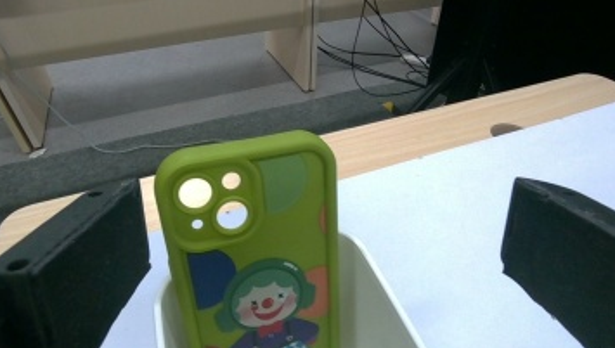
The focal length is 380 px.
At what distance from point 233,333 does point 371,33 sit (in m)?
2.216

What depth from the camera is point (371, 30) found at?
7.137 ft

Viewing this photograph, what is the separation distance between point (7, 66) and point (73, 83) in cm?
63.0

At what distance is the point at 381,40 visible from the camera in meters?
2.185

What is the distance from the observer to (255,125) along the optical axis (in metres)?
1.618

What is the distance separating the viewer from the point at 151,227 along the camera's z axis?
0.320 metres

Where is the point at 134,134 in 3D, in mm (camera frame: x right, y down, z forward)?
(-734, -169, 1556)

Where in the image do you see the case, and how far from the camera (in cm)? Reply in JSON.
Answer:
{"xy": [317, 217], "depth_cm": 17.1}

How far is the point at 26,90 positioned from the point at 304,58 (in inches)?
45.43

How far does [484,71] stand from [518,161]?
1.161 meters

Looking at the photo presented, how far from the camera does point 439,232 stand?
323mm

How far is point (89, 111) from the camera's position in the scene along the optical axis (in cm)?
169.1

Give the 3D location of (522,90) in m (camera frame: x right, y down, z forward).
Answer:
(0.307, -0.119, 0.543)

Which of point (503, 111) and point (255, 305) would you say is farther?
point (503, 111)

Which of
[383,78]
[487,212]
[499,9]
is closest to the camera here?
[487,212]

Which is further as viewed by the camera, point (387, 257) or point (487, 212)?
point (487, 212)

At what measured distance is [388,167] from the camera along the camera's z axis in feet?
1.243

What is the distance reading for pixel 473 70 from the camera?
1.414 metres
